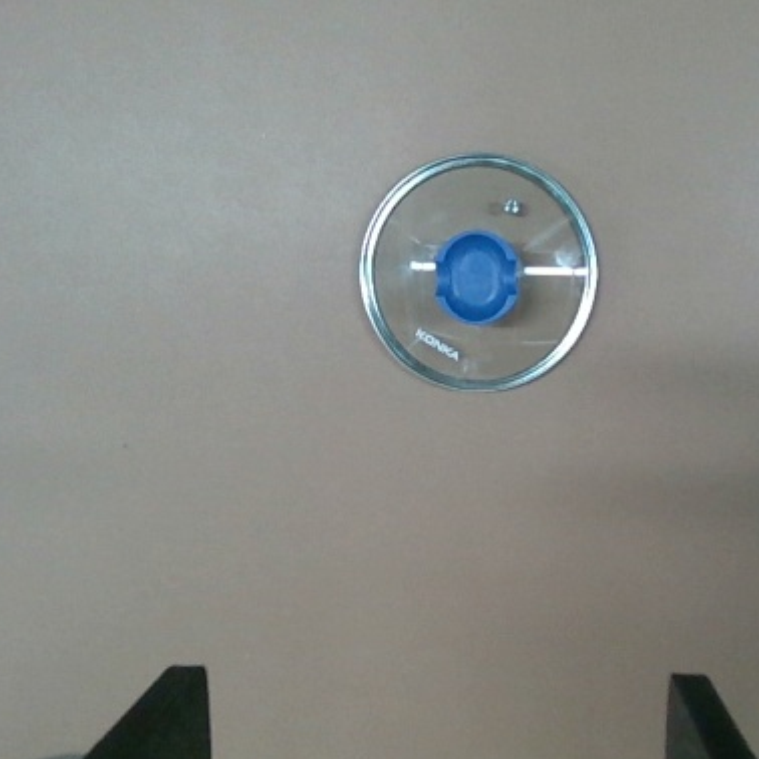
(1) What would it take, sideways and vertically, for the arm to point at the lid @ [478, 264] (cm)? A rough figure will do. Say it as you would aloud.
Solution: right: zero centimetres, up: fourteen centimetres
(2) How far ahead, along the approach direction, is the lid @ [478, 264] from the gripper fingers (cm)? A rough figure will do. Say it as you would aloud.
Solution: thirty-six centimetres
